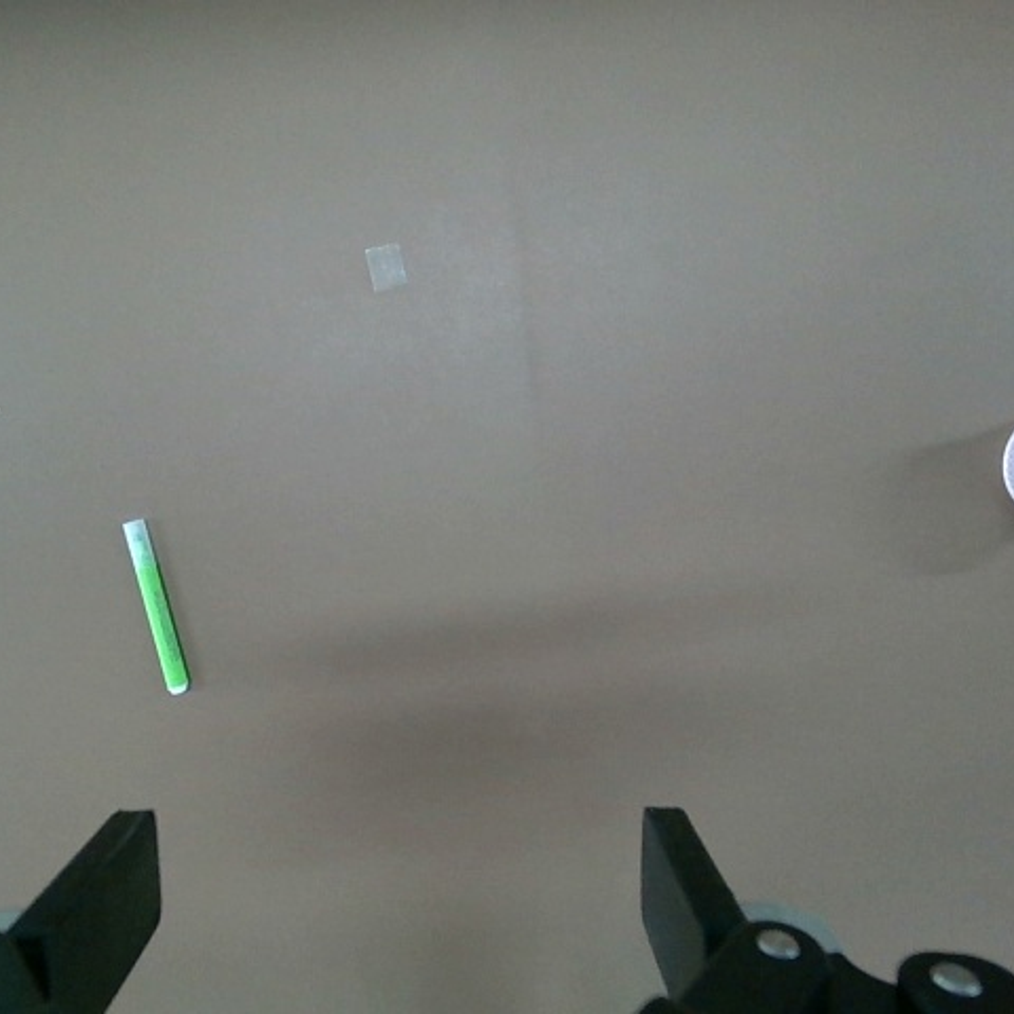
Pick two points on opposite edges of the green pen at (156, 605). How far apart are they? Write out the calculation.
Real size ≈ 13.3 cm
Endpoints: (133, 520), (180, 693)
Size in the image = sqrt((180 - 133)^2 + (693 - 520)^2) = 179 px
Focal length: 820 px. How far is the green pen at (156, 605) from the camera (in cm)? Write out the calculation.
Depth = focal length * real size / size in the image = 820 * 13.3 / 179 = 60.9 cm
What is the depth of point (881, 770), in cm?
59.2
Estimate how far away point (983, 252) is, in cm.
54.7
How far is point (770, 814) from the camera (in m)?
0.60
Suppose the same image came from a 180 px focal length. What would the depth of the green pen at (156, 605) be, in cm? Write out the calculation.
Depth = focal length * real size / size in the image = 180 * 13.3 / 179 = 13.4 cm
